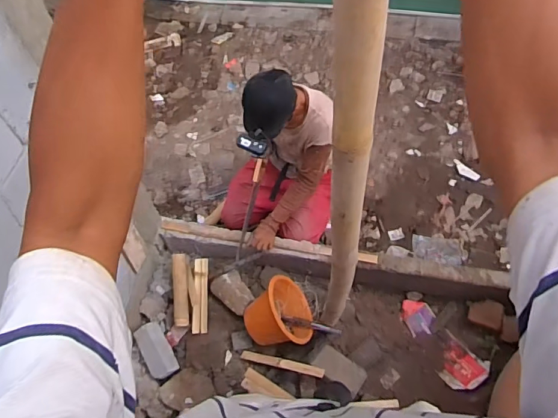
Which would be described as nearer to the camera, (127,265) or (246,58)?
(127,265)

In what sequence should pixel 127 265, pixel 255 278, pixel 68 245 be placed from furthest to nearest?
pixel 255 278 > pixel 127 265 > pixel 68 245

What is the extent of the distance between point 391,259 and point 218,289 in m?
0.676

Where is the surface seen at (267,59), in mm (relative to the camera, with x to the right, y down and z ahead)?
(-73, -927, 2812)

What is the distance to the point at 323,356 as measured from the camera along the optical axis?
1604 mm

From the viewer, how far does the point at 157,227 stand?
1815mm

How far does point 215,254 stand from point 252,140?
1.843 feet

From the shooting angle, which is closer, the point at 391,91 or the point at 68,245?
the point at 68,245

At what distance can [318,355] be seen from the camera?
160.6cm

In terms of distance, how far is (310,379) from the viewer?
5.209ft

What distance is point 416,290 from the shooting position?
5.759 feet

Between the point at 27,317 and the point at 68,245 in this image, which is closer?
the point at 27,317

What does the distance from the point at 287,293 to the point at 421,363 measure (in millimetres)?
547

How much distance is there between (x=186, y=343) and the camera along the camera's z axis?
1720 mm

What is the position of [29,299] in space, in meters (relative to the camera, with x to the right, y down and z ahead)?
(-0.161, 0.059, 0.294)

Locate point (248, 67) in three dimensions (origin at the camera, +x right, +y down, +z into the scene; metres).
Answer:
(-0.190, -0.866, 2.781)

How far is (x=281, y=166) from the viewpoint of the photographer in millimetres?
1934

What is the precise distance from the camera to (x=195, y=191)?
2318 mm

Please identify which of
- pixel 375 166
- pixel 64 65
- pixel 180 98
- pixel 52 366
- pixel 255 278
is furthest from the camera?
pixel 180 98

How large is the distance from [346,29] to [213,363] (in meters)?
1.434

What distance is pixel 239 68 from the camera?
9.112ft

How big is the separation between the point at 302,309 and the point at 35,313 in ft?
4.890

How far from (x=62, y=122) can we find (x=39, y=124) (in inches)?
0.89
